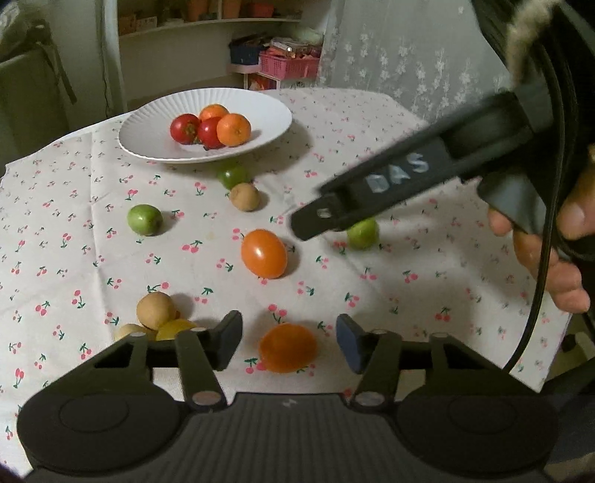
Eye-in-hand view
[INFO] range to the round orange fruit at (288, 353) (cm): 15.4
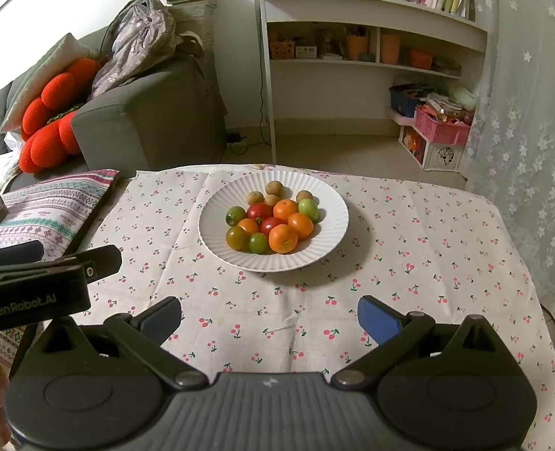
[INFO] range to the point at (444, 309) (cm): 29.1
